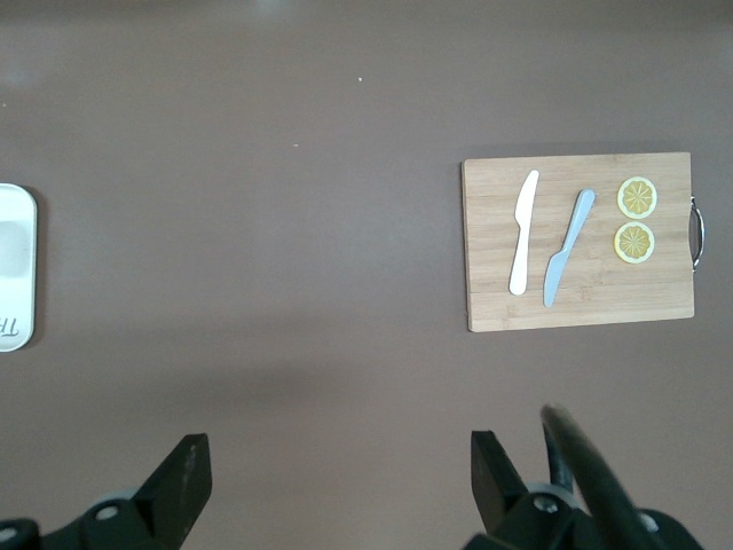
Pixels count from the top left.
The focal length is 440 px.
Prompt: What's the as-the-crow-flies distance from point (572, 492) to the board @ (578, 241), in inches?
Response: 22.6 inches

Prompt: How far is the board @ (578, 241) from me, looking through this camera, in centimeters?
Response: 62.1 centimeters

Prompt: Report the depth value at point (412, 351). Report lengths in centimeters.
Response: 62.5 centimeters

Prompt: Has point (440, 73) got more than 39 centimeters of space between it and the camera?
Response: yes

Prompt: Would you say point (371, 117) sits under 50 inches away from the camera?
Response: yes

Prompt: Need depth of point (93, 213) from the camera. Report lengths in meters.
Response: 0.593 meters

